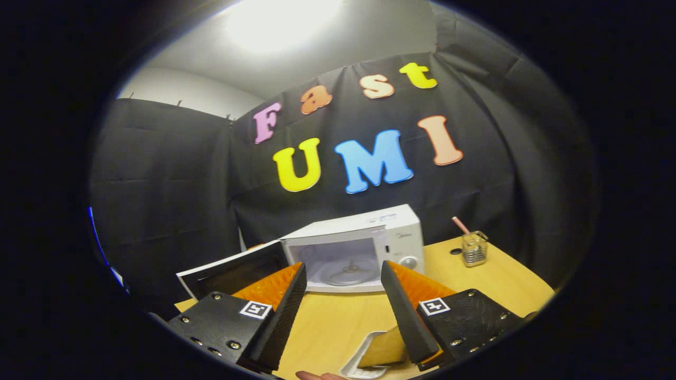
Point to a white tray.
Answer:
(355, 367)

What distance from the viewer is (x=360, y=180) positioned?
33.32 inches

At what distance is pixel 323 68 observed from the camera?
1.572 metres

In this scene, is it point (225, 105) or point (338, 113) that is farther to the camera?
point (225, 105)

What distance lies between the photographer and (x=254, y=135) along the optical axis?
1.099 m

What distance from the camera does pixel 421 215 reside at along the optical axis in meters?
0.740

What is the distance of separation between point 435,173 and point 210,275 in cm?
89.4

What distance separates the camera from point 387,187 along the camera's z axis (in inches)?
31.55

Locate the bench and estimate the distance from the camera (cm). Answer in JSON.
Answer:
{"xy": [338, 322], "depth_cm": 32.1}

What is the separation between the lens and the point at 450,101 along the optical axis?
653 millimetres

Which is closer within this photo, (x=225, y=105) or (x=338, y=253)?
(x=338, y=253)

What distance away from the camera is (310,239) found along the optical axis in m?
0.444

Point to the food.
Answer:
(383, 349)

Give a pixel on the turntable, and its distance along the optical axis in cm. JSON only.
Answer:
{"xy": [348, 272], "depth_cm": 54.0}

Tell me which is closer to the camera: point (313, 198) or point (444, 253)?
point (444, 253)

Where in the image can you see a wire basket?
[473, 249]

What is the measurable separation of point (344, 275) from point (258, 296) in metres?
0.507

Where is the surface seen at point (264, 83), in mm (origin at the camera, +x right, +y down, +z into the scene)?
(-1146, -1893, 1778)

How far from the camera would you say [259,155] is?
1076 millimetres

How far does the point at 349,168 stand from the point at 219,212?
97.7 centimetres

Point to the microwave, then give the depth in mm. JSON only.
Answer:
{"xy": [365, 248], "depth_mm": 644}

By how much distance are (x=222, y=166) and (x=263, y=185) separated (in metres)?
0.453

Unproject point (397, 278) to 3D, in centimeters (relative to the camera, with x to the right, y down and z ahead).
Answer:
(3.9, 6.7, 10.6)
